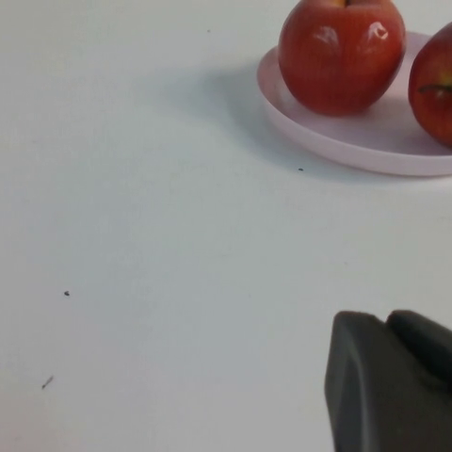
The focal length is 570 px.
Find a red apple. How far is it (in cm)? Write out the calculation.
Location: (437, 70)
Edges: (435, 35), (435, 137)
Size in the image = 137 - 35 = 102 px
True size: about 6.0 cm
Depth = focal length * true size / size in the image = 570 * 6.0 / 102 = 33.5 cm
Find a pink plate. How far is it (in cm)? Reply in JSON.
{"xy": [382, 140], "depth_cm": 37.1}
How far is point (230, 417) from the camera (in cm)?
22.9
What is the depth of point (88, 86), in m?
0.446
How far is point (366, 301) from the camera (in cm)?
27.1
